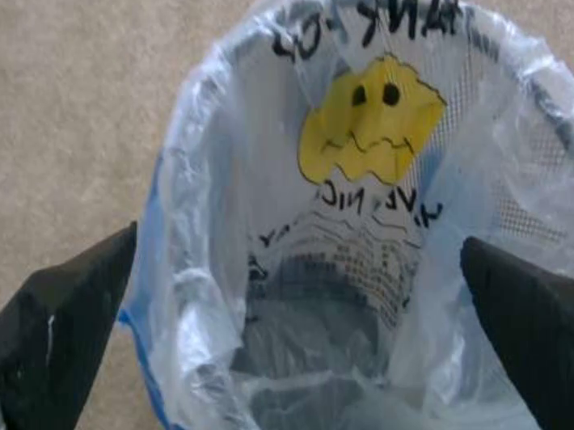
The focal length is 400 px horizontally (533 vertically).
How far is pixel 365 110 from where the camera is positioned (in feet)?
1.002

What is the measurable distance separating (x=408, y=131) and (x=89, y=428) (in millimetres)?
359

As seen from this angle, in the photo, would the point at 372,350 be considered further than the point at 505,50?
Yes

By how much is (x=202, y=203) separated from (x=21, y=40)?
0.479 m

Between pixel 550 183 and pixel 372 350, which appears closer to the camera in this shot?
pixel 550 183

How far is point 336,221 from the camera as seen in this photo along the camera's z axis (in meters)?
0.378

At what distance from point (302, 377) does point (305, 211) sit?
132 mm

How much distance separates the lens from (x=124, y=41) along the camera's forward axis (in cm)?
54.4

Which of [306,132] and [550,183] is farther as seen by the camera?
[306,132]

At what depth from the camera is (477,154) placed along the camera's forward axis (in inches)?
11.37

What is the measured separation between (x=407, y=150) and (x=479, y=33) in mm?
81

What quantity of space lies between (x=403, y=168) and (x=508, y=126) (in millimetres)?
82

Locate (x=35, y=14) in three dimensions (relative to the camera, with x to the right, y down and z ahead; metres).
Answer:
(-0.353, -0.211, 0.539)

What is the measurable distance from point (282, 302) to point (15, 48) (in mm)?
443

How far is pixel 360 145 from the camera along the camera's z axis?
1.063ft

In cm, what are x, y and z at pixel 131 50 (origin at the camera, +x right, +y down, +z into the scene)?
(-21.6, -17.1, 54.0)

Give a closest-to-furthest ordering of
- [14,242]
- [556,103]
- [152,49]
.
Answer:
[556,103] < [14,242] < [152,49]

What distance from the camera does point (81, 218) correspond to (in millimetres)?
429

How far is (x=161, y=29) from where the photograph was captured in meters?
0.562

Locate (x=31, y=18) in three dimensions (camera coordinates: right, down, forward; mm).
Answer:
(-357, -206, 536)

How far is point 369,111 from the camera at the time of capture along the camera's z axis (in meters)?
0.306

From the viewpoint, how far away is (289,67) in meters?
0.268

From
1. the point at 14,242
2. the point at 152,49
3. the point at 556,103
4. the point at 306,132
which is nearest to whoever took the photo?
the point at 556,103
